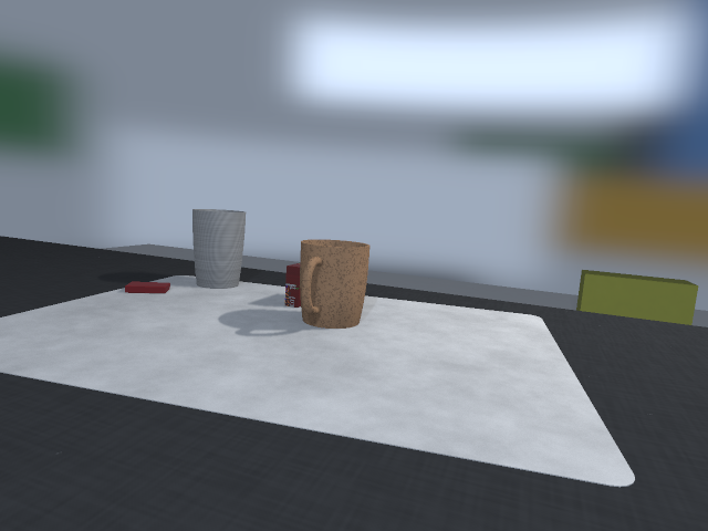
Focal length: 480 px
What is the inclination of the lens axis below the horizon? 8 degrees
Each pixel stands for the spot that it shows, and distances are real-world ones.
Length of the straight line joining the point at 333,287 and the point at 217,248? 25.2 centimetres
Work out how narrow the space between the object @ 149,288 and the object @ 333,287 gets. 21.2 centimetres
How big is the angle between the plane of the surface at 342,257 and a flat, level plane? 90 degrees
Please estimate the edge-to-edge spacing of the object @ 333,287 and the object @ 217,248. 17.4 centimetres
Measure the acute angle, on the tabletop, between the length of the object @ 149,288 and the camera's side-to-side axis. 10 degrees
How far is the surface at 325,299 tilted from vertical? 4 degrees
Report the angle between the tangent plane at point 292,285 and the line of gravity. 0 degrees
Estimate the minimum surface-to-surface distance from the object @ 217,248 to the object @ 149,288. 4.5 centimetres
